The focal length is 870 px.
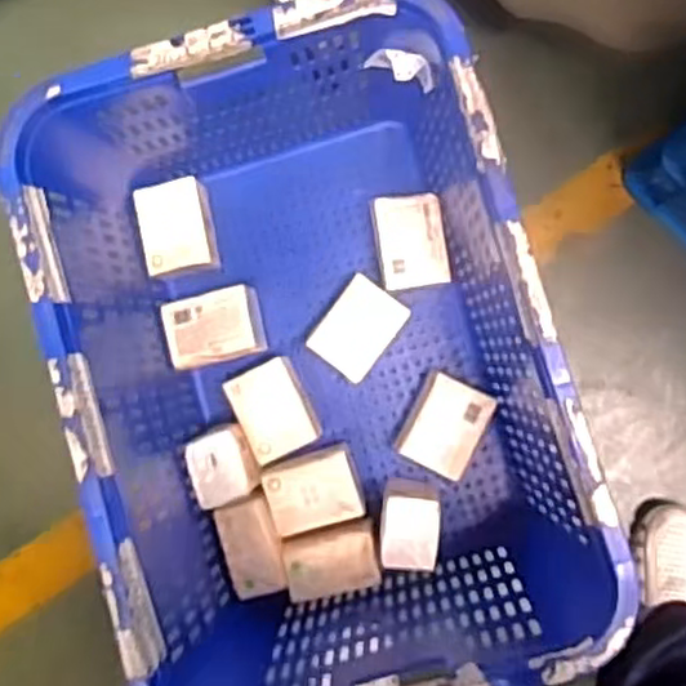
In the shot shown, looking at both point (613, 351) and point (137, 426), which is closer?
point (137, 426)

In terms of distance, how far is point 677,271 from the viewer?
1.196m

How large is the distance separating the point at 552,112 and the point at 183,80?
54.2cm

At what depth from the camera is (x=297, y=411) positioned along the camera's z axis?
1.143m

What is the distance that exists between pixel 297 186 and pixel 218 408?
0.326 metres

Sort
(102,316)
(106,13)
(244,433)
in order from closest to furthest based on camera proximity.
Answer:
1. (102,316)
2. (244,433)
3. (106,13)

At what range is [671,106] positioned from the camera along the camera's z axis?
1221mm

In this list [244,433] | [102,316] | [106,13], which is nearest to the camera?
[102,316]

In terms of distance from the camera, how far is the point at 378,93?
3.827 ft

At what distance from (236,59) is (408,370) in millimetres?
490

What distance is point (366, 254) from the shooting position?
1.196m

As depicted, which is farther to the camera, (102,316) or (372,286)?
(372,286)

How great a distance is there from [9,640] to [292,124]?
0.824 meters

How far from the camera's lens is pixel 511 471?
3.844 feet

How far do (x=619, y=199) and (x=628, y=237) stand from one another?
0.055m

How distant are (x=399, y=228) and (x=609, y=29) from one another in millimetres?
352

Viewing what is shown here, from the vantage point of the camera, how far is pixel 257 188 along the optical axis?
120.8 centimetres

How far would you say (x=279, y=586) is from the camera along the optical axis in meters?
1.135

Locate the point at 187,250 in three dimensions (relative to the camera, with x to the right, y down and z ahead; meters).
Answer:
(-0.208, -0.124, 1.162)

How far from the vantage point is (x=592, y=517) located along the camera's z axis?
0.858m

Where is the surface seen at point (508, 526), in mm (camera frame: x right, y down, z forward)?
(217, 239, 1168)

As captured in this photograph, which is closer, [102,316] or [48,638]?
[102,316]

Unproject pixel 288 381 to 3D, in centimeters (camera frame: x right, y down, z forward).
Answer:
(-7.2, 4.9, 114.6)
